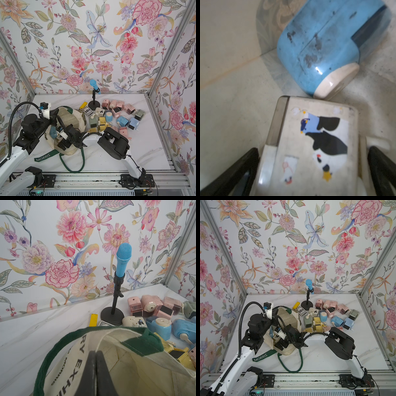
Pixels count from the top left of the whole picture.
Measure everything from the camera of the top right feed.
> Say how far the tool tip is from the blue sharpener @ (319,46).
About 0.084 meters.
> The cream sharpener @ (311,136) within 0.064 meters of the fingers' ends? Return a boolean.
True
